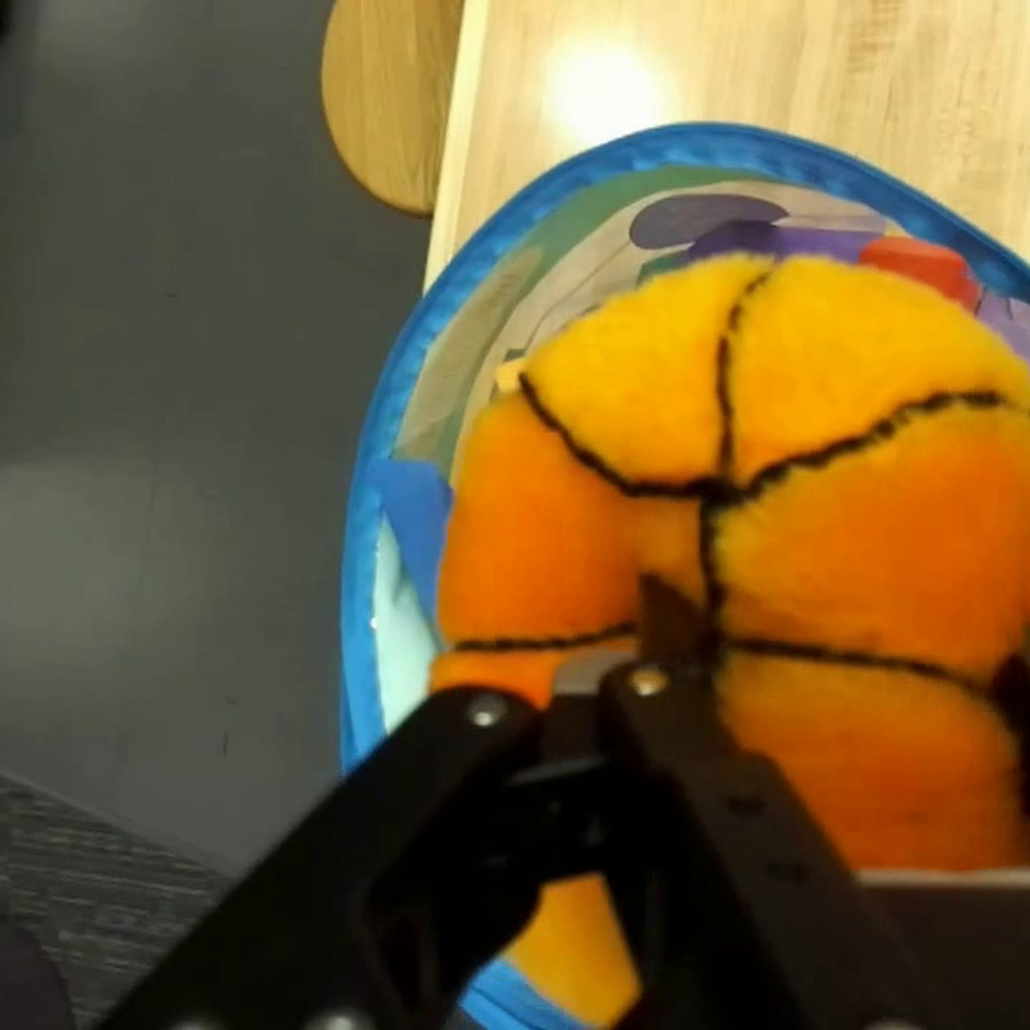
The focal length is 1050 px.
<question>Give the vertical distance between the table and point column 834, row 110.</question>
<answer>approximately 0.0 cm</answer>
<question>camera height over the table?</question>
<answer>approximately 57.2 cm</answer>
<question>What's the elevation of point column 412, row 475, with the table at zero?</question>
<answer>approximately 26.2 cm</answer>
